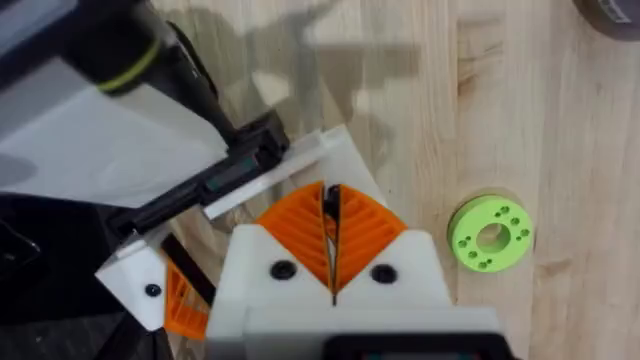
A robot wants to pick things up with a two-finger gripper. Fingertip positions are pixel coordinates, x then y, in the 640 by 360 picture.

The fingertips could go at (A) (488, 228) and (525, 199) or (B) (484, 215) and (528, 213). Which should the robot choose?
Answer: A

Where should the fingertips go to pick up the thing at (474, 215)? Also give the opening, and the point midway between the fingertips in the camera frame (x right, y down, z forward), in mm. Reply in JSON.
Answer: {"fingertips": [[487, 229], [524, 198]], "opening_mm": 51, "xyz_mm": [201, 44, 406]}

